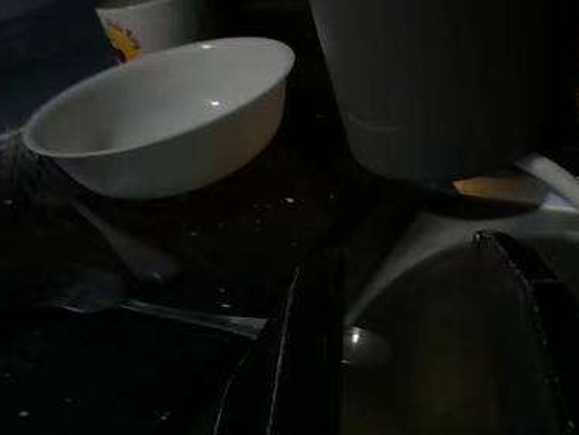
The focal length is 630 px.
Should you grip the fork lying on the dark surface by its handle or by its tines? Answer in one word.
Handle
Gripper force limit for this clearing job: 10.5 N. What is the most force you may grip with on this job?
10.5 N
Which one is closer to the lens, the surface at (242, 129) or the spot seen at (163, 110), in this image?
That's the surface at (242, 129).
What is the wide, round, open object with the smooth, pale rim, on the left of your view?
A white bowl
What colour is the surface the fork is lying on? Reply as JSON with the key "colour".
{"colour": "black"}
